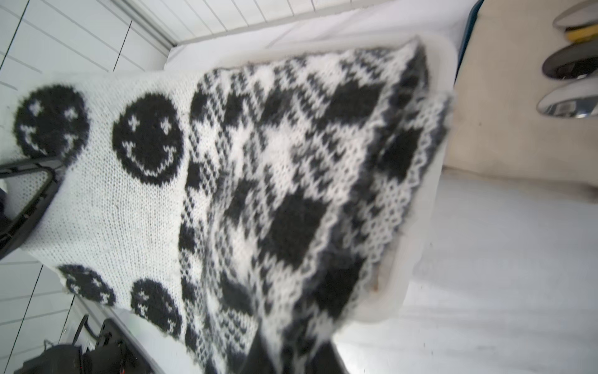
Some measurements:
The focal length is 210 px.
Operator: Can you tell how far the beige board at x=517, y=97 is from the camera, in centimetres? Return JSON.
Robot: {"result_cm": 23.4}
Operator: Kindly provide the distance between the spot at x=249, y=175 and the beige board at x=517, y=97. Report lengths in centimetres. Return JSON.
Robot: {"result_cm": 31.8}
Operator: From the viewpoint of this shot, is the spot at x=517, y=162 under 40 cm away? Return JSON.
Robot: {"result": true}
